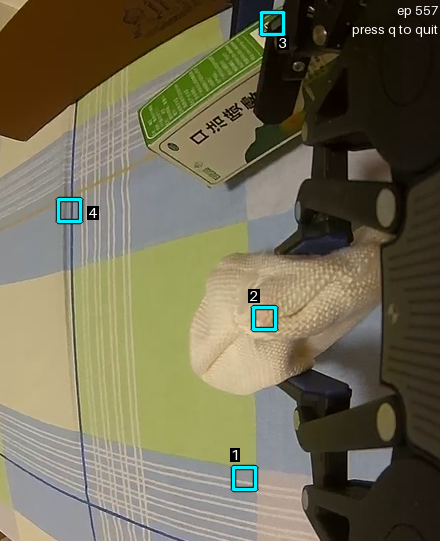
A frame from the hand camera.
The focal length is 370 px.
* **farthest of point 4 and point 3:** Point 4.
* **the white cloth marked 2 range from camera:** 12 centimetres.
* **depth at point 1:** 20 centimetres.
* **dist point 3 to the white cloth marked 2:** 11 centimetres.
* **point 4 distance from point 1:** 26 centimetres.
